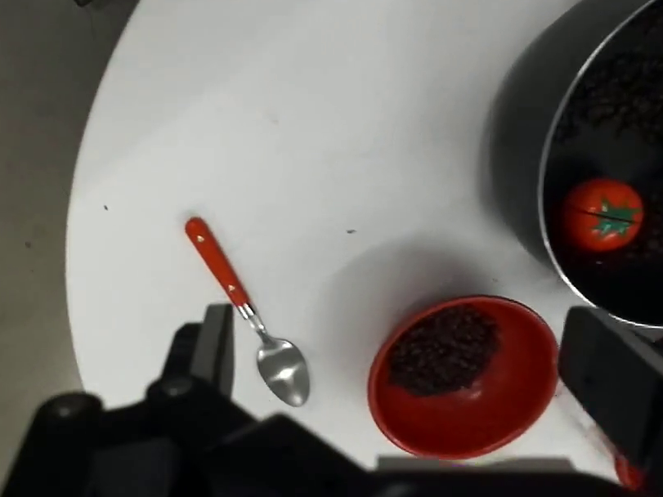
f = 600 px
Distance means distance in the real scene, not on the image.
the spot at column 444, row 118–the spot at column 398, row 49 distance:
6.5 centimetres.
line length the spot at column 117, row 167 to the spot at column 590, row 13:
34.4 centimetres.
measured distance the spot at column 659, row 225 to the spot at column 251, row 306:
34.8 centimetres.
